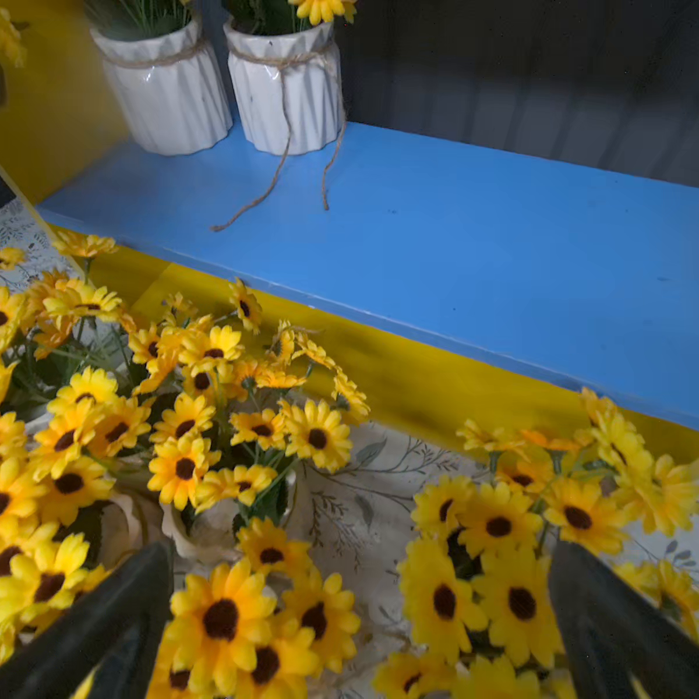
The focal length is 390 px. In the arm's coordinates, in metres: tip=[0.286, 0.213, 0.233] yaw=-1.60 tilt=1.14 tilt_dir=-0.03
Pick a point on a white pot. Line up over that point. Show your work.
White pot: at (170, 95)
Where the gripper would land: (374, 642)
Gap right in the image ~ -0.164 m
Gap up in the image ~ 0.326 m
Image right, in the arm's axes = (cos(yaw), sin(yaw)) = (cos(-1.60), sin(-1.60)) = (-0.029, -1.000)
Image up, in the arm's axes = (-sin(yaw), cos(yaw)) = (1.000, -0.029)
Move = gap right * image right + gap up * image up = -0.164 * (-0.029, -1.000) + 0.326 * (1.000, -0.029) = (0.331, 0.155) m
New position = tip + move = (0.286, 0.213) + (0.331, 0.155) = (0.617, 0.368) m
Distance to move = sqrt(0.331**2 + 0.155**2) = 0.365 m
Lined up to begin with (within 0.02 m)? 0.365 >= 0.02, so no
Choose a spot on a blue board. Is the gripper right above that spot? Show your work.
Blue board: at (535, 265)
Where the gripper would land: (374, 642)
Gap right in the image ~ 0.115 m
Gap up in the image ~ 0.193 m
Image right, in the arm's axes = (cos(yaw), sin(yaw)) = (cos(-1.60), sin(-1.60)) = (-0.029, -1.000)
Image up, in the arm's axes = (-sin(yaw), cos(yaw)) = (1.000, -0.029)
Move = gap right * image right + gap up * image up = 0.115 * (-0.029, -1.000) + 0.193 * (1.000, -0.029) = (0.190, -0.121) m
New position = tip + move = (0.286, 0.213) + (0.190, -0.121) = (0.476, 0.092) m
Distance to move = sqrt(0.190**2 + (-0.121)**2) = 0.225 m
Lined up (within 0.02 m)? 0.225 >= 0.02, so no
